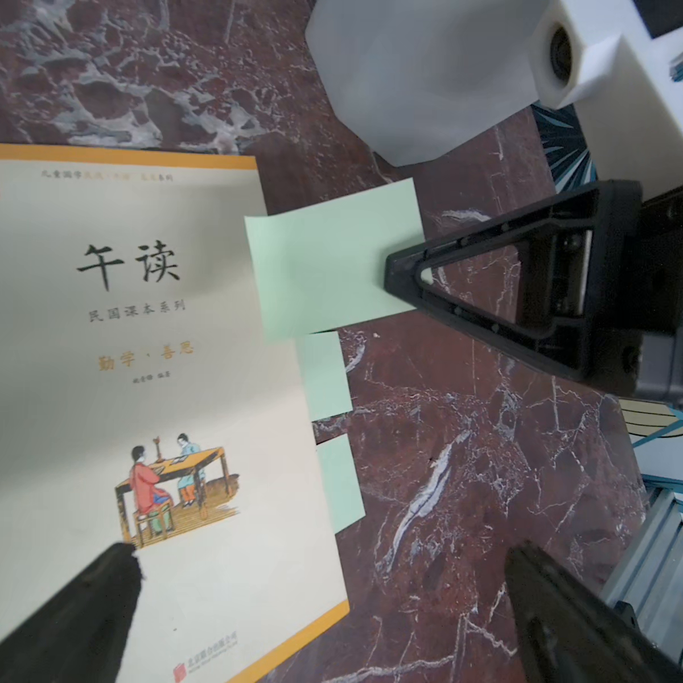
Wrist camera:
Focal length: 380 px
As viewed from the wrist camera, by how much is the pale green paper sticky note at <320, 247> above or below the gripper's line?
46 mm up

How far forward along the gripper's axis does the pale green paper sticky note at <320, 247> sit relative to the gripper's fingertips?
103 mm

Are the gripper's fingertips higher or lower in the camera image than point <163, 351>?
Lower

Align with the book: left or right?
Left

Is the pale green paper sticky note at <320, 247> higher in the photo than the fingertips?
Yes

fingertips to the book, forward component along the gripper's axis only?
90 mm

